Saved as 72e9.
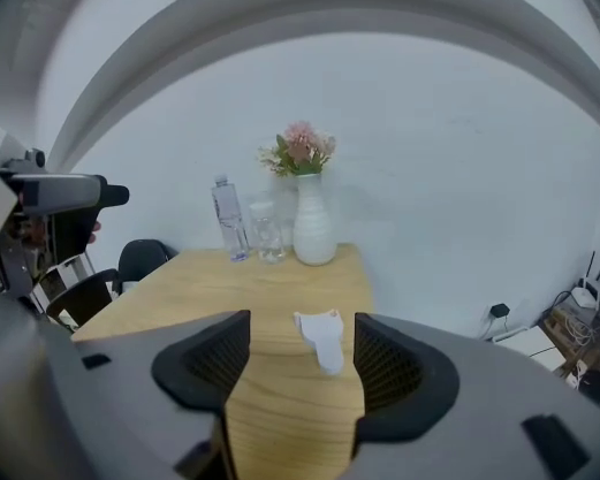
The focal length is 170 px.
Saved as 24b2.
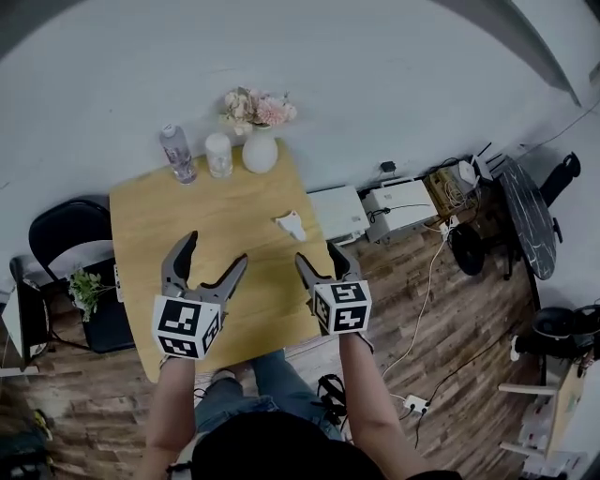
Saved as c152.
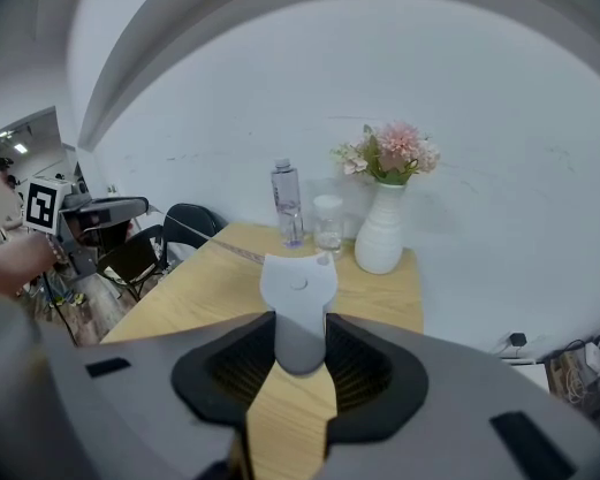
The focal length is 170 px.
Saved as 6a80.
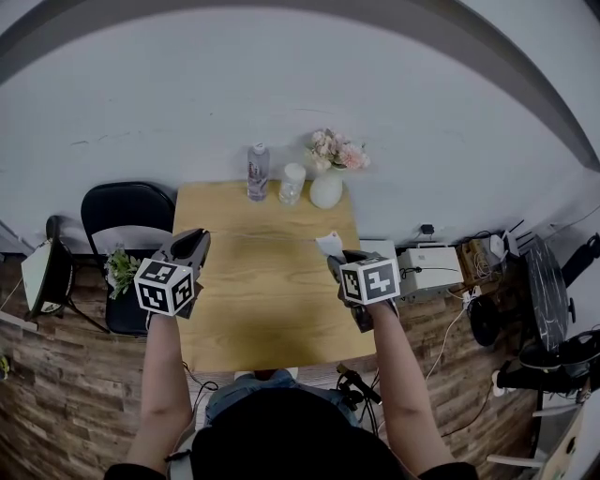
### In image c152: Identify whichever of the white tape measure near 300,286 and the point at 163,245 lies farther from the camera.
the point at 163,245

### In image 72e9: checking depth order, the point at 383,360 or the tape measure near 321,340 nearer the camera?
the point at 383,360

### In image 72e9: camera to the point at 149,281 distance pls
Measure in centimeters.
40.2 centimeters

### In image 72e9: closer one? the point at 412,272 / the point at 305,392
the point at 305,392

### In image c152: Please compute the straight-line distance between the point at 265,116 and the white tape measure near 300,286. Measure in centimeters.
43.4 centimeters

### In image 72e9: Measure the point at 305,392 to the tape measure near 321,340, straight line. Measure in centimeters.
6.4 centimeters

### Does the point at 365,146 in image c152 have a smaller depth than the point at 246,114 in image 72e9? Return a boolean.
true

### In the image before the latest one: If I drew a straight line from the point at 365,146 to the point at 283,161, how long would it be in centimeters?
17.8 centimeters

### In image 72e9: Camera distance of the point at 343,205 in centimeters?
44.4 centimeters

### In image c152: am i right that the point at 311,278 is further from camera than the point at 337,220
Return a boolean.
false

